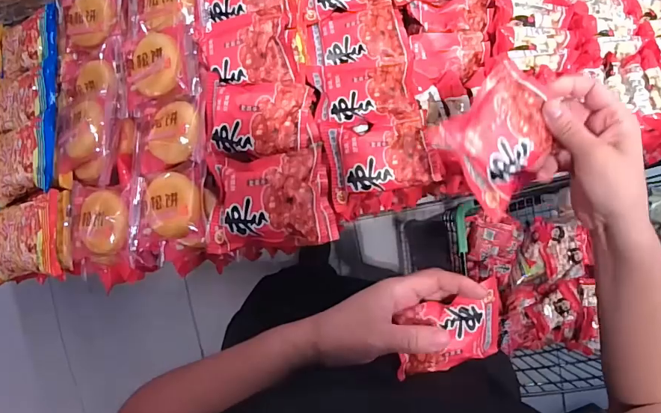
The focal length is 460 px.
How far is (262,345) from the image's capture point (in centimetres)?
36.8

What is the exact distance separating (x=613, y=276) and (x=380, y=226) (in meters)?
1.16

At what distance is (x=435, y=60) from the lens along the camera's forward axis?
1.462 feet

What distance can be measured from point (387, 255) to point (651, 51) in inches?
43.67

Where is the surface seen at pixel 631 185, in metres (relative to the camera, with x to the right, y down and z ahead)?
(0.211, -0.012, 0.274)

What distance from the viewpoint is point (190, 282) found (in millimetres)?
1444

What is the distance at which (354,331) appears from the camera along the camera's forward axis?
0.33 meters

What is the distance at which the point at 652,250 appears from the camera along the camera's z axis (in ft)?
0.92

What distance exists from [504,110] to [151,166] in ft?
1.00

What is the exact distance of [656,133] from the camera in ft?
1.42

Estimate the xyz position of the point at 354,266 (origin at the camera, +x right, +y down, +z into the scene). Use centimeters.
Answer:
(7.4, 18.8, 144.6)

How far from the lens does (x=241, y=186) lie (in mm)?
365

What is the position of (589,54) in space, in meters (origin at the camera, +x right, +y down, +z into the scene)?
(0.281, -0.168, 0.427)

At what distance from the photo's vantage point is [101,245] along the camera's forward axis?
357 mm

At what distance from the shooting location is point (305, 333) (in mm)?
356
